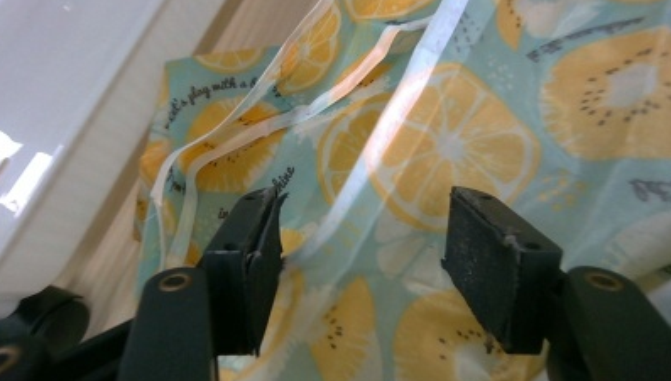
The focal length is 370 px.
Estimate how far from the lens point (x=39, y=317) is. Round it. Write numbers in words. seventeen centimetres
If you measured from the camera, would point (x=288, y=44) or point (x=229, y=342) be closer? point (x=229, y=342)
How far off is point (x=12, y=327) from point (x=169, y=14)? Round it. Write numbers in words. sixteen centimetres
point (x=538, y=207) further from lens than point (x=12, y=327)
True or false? false
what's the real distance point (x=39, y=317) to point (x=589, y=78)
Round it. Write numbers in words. twenty-five centimetres
